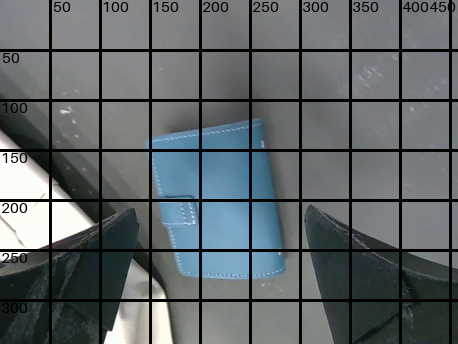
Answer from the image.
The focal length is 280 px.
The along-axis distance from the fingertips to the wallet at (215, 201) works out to 24 millimeters.
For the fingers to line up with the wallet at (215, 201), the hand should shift 5 millimeters to the left.
